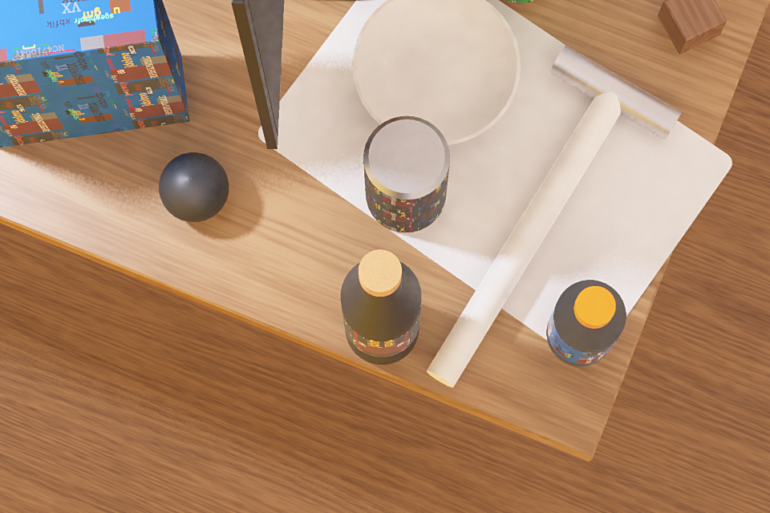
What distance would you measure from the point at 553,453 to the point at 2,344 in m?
0.632

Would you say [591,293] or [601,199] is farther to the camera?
[601,199]

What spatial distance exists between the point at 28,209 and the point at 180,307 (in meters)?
0.609

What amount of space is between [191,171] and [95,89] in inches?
4.12

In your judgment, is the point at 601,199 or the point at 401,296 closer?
the point at 401,296

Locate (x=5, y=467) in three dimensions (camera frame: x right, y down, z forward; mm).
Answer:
(-424, 236, 2126)

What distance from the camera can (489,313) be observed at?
1.520m

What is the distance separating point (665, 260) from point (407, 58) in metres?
0.271

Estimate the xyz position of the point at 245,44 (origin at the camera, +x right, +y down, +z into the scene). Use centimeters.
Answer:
(-8.9, -13.6, 121.8)

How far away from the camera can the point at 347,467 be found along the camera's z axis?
2.124 metres

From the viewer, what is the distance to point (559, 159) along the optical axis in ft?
5.084

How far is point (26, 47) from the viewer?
1374mm

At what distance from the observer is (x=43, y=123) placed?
5.014 ft

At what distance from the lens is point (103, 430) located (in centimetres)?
213.4

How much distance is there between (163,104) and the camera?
4.997ft

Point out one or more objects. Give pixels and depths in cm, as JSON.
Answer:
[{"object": "can", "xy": [406, 173], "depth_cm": 144.2}, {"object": "bottle", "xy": [381, 308], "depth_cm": 136.7}]

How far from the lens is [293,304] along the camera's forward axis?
154.7cm
